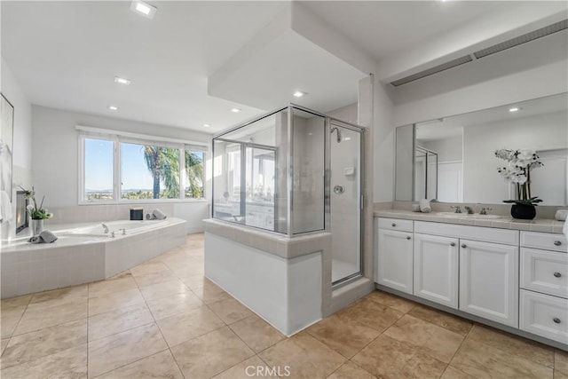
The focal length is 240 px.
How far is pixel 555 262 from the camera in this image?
1.66m

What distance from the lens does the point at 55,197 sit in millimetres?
4234

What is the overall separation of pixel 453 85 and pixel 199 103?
3502 mm

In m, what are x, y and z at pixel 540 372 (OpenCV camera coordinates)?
(1.58, 1.12, 1.48)

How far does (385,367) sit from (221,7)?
9.22 ft

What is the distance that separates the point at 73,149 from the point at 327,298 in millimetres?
5071

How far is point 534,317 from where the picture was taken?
1.73 m

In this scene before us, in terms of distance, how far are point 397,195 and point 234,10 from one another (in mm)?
2524

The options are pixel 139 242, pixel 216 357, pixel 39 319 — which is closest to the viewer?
pixel 216 357

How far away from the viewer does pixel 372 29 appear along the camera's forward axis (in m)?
2.16

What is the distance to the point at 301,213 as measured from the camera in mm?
2055

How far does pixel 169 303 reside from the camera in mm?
2330

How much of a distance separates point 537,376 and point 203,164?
6132 millimetres

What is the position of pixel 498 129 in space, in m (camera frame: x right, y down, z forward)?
(2.02, -0.57, 2.27)

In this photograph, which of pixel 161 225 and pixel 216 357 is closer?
pixel 216 357

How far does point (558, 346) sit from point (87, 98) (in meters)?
5.97

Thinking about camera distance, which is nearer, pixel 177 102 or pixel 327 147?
pixel 327 147

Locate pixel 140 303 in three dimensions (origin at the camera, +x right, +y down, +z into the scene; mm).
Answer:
(-1382, 1095, 2324)

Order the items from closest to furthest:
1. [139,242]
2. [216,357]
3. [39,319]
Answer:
1. [216,357]
2. [39,319]
3. [139,242]

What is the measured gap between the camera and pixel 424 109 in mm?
2707

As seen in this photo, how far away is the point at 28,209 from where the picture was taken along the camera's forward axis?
3193mm

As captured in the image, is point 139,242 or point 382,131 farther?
point 139,242

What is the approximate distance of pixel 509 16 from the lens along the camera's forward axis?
1.84m
